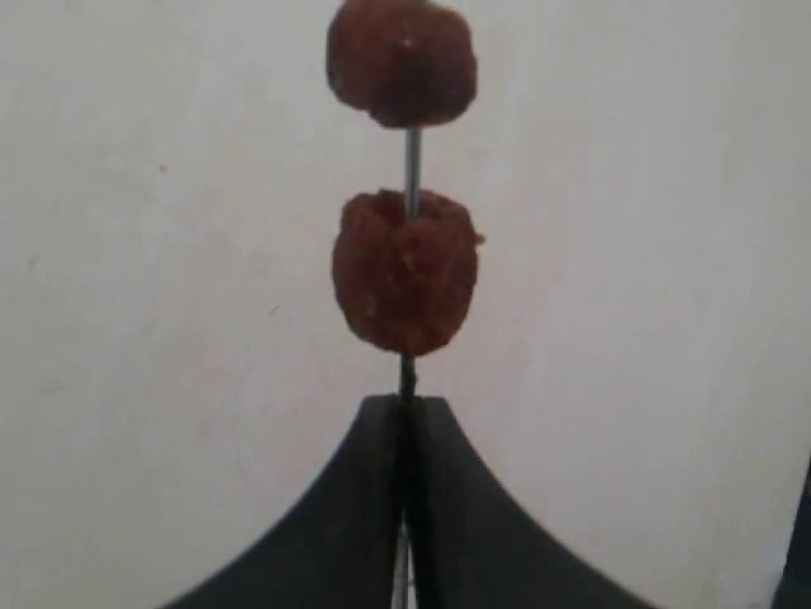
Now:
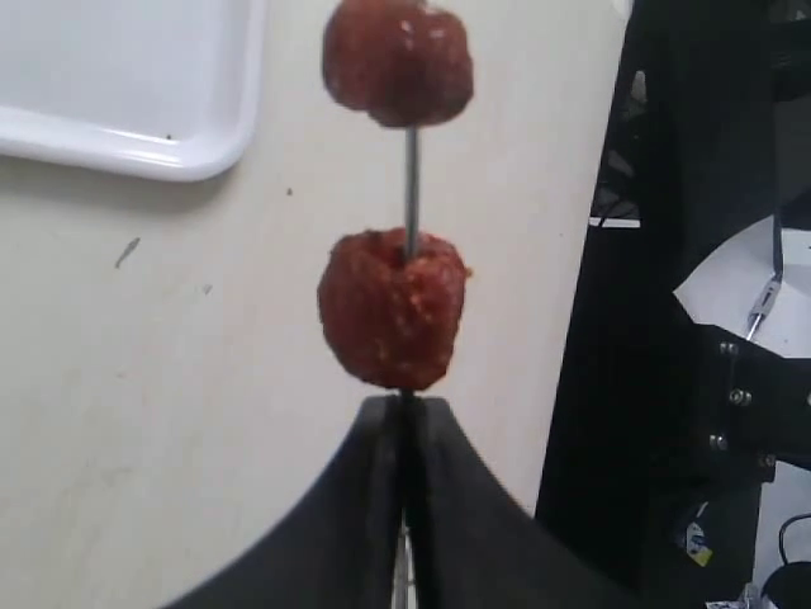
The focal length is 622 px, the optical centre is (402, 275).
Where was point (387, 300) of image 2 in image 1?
moved
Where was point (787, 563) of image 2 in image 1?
out of view
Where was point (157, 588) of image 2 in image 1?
[512, 260]
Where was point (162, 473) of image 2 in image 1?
[512, 162]
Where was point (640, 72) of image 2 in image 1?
out of view
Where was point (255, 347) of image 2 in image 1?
[588, 55]
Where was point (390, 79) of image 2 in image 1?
moved
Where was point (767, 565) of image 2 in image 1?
out of view
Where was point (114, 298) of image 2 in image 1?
out of view
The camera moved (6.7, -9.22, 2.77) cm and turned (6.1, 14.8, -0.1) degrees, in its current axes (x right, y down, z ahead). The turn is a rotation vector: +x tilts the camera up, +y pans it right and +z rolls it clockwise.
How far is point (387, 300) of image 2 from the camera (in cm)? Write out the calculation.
Same point in image 1: it moved, so can't triangulate
Depth by eye ≈ 9.8 cm
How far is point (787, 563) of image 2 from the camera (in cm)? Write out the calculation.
Same point in image 1: out of view, so can't triangulate
Depth by eye ≈ 47.2 cm
